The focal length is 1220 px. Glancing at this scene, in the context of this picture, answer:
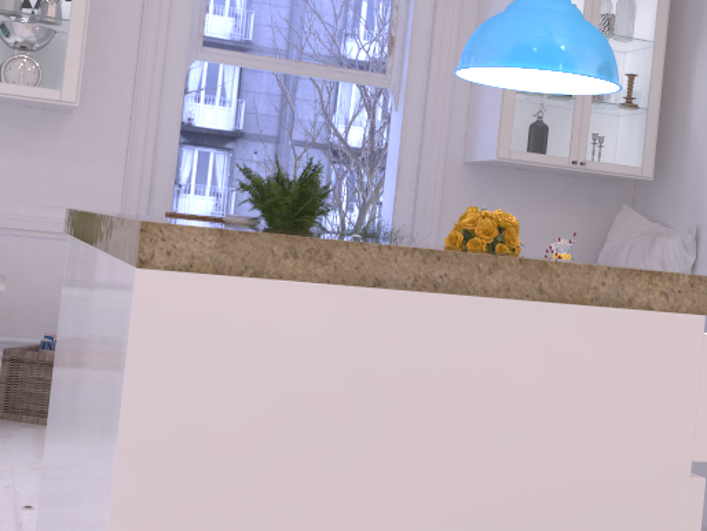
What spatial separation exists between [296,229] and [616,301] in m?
3.75

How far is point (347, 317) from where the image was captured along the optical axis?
1243mm

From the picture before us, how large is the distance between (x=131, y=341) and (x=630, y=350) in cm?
54

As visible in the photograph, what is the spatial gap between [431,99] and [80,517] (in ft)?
14.7

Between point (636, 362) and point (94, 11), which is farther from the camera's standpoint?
point (94, 11)

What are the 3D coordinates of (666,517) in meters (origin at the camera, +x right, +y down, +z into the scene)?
(0.35, 0.28, 1.36)

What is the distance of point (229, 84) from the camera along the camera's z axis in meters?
8.84

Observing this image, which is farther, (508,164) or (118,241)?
(508,164)

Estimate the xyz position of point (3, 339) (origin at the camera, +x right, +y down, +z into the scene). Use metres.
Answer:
(-1.43, 0.30, 5.22)

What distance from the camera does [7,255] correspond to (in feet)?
17.3

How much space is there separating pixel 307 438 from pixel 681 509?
446 mm

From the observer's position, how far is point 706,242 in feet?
17.7

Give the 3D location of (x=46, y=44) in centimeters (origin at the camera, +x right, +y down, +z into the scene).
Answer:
(-120, -87, 488)

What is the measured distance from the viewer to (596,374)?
133 cm

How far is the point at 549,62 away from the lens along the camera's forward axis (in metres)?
3.74

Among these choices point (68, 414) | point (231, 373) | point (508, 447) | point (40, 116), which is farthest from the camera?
point (40, 116)

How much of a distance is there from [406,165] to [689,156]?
134cm

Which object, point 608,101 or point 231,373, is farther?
point 608,101

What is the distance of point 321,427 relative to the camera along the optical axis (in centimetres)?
124

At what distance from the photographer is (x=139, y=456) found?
1194 millimetres

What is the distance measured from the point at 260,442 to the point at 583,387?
0.36 metres

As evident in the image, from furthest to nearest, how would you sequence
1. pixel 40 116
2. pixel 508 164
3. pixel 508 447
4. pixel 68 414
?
1. pixel 508 164
2. pixel 40 116
3. pixel 68 414
4. pixel 508 447

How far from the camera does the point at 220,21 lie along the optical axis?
561 cm
